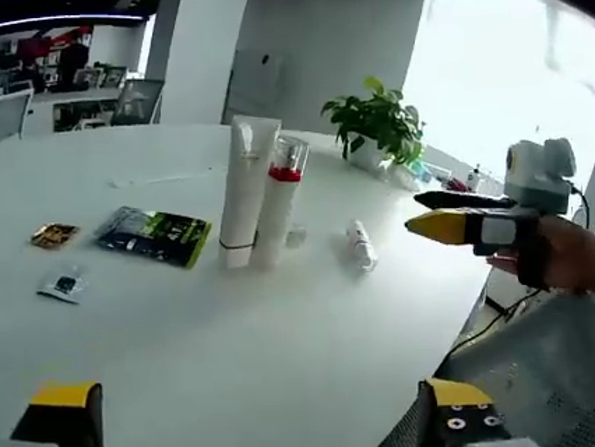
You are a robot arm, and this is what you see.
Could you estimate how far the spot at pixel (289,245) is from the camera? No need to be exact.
The camera is 0.45 metres from the spot at pixel (289,245).
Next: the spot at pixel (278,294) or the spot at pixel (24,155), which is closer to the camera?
The spot at pixel (278,294), it seems.
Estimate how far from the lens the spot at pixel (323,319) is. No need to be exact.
Looks like 0.33 metres.
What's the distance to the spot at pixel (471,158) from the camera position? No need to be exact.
2.09 metres or so.
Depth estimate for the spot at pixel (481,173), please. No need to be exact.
Approximately 1.40 metres.
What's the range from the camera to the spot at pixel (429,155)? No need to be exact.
Maybe 2.30 metres.
